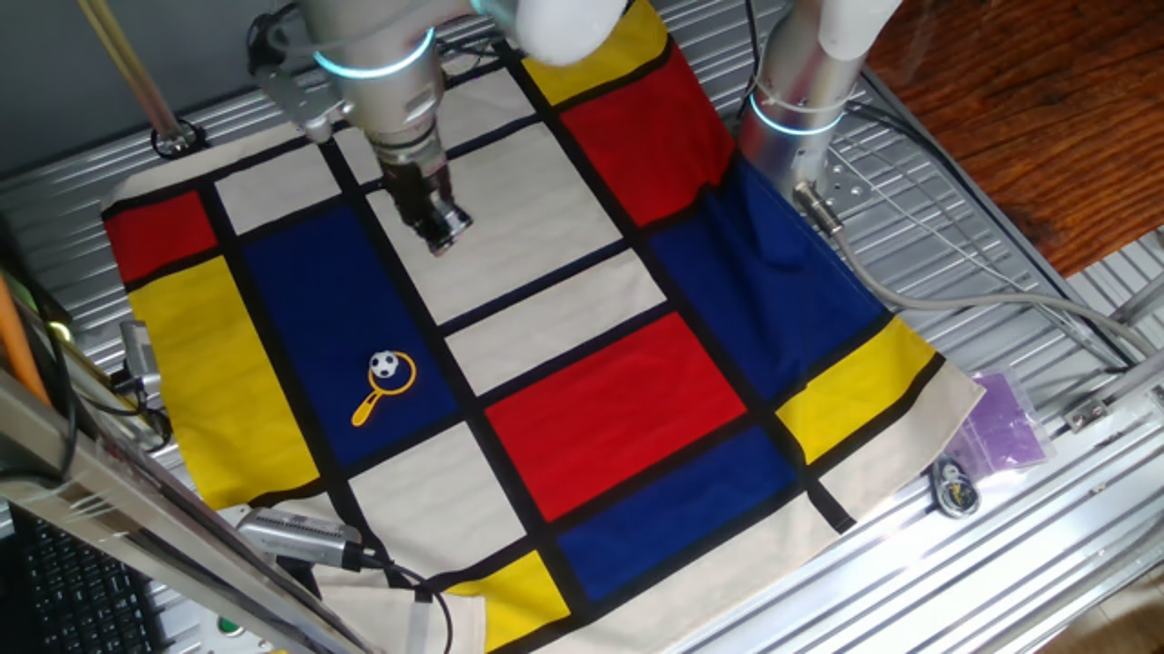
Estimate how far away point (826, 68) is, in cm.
98.1
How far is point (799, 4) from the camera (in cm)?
93.6
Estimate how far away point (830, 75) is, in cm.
99.2
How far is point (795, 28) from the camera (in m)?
0.963
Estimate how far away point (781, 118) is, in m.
1.070
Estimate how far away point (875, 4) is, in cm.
90.2
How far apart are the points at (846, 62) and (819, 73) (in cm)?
3.2
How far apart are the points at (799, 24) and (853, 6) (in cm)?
8.0
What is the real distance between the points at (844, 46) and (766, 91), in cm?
12.8
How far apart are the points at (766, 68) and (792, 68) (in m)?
0.046
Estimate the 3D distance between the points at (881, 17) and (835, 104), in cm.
13.4
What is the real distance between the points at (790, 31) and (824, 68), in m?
0.059
